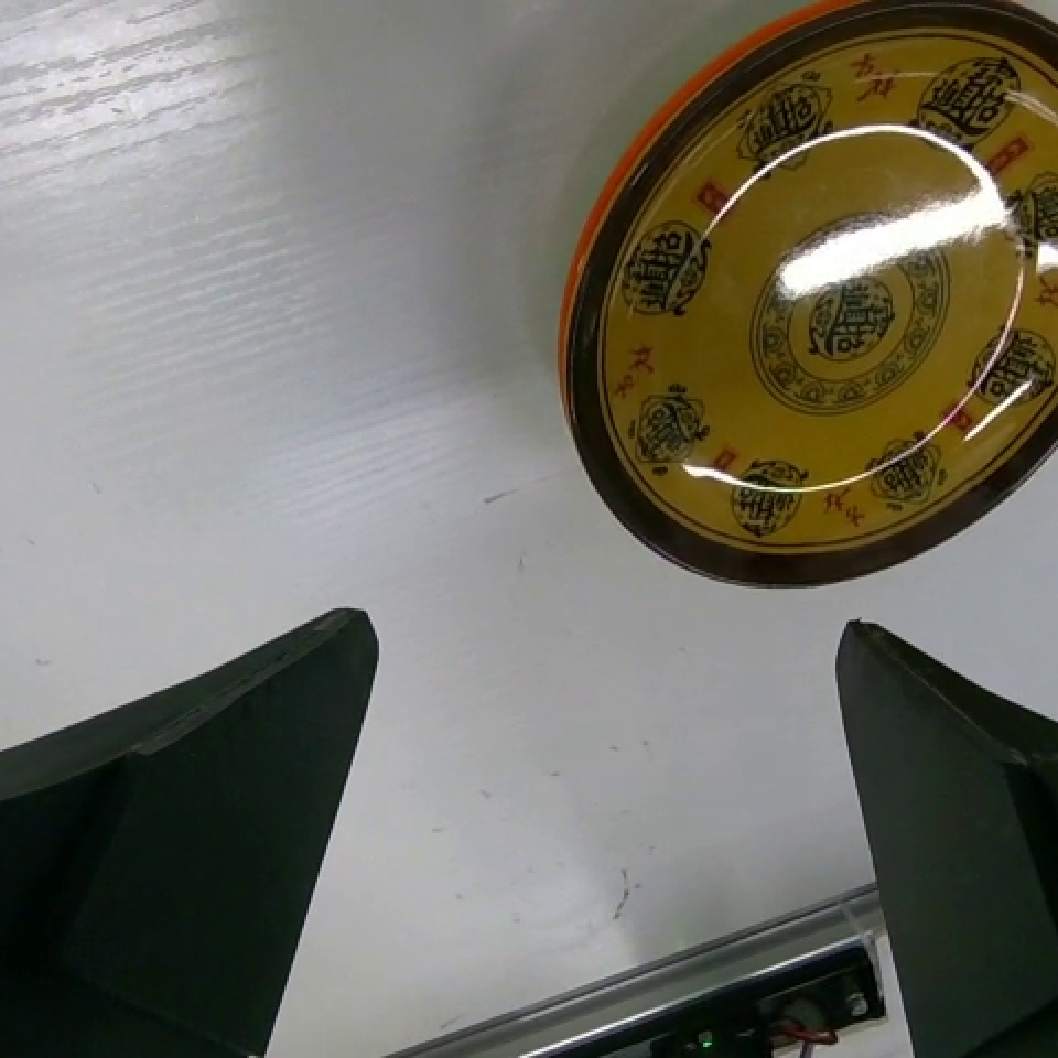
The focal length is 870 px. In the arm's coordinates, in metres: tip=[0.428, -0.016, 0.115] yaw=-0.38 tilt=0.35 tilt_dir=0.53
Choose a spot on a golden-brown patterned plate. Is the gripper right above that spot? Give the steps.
Golden-brown patterned plate: at (858, 274)
Where the gripper would land: (532, 389)
Offset right in the picture ≈ 0.081 m
Offset up in the picture ≈ 0.031 m
Picture right, in the arm's axes = (cos(yaw), sin(yaw)) = (cos(-0.38), sin(-0.38)) = (0.929, -0.371)
Picture up, in the arm's axes = (-sin(yaw), cos(yaw)) = (0.371, 0.929)
Move = offset right × picture right + offset up × picture up = 0.081 × (0.929, -0.371) + 0.031 × (0.371, 0.929) = (0.087, -0.001) m
New position = tip + move = (0.428, -0.016) + (0.087, -0.001) = (0.515, -0.017) m
Distance to move = √(0.087² + (-0.001)²) = 0.087 m
Lined up (within 0.02 m)? 0.087 ≥ 0.02, so no
